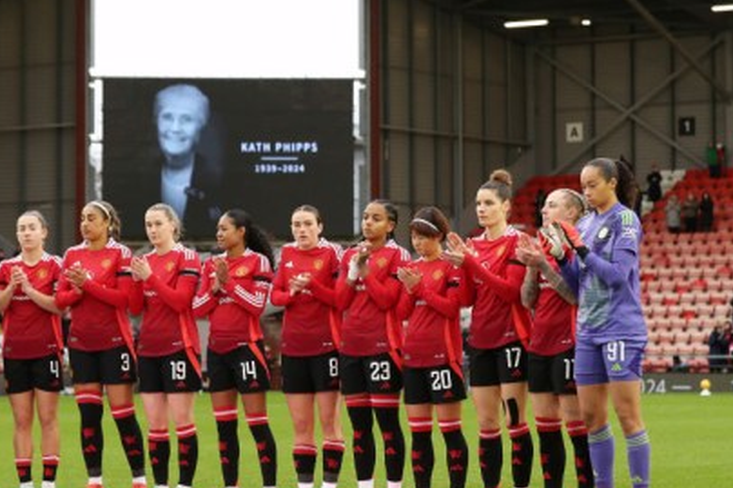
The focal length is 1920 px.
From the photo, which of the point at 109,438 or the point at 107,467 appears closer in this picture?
the point at 107,467

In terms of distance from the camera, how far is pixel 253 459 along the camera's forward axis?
19172 millimetres

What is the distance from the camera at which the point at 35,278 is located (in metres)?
14.9

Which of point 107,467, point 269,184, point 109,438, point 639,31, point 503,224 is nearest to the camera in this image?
point 503,224

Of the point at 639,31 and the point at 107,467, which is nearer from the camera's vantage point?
the point at 107,467

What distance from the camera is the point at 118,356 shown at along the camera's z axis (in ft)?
47.8

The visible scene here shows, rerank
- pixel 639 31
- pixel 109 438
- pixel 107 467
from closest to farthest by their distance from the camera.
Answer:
pixel 107 467
pixel 109 438
pixel 639 31

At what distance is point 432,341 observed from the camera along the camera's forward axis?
1325 centimetres

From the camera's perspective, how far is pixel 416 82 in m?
50.4

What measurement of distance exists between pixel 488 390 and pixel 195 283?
97.2 inches

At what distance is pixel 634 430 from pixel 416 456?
1852mm

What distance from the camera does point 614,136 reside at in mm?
54414

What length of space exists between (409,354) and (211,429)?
13526 millimetres

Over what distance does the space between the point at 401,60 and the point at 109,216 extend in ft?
116

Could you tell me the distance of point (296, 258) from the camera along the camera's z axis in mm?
13852

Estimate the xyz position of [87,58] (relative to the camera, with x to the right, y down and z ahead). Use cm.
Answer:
(-706, -469, 4839)

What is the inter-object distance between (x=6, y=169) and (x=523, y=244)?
39533mm

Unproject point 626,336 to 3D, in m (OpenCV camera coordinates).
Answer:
(1.60, 0.57, 11.89)

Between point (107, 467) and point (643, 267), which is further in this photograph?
point (643, 267)

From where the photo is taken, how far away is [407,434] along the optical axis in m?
24.2

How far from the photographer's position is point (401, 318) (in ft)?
44.5

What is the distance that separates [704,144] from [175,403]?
40.3 m

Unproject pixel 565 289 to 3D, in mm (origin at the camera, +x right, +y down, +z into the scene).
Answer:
(1268, 290, 12338)
